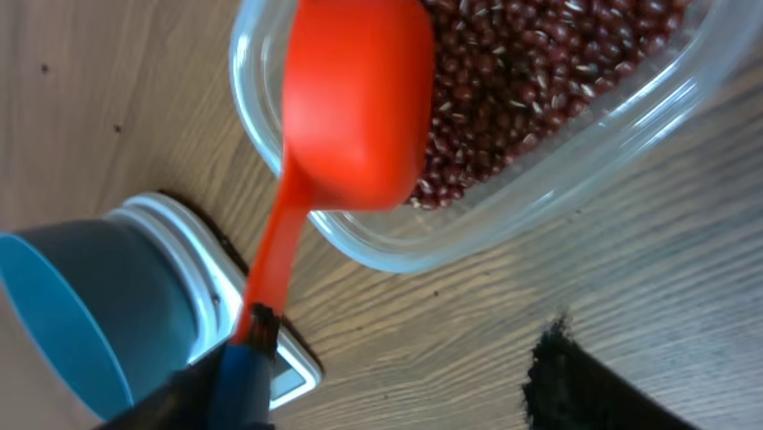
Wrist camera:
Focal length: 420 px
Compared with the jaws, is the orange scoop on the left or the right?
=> left
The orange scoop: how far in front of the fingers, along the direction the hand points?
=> 0.04 m
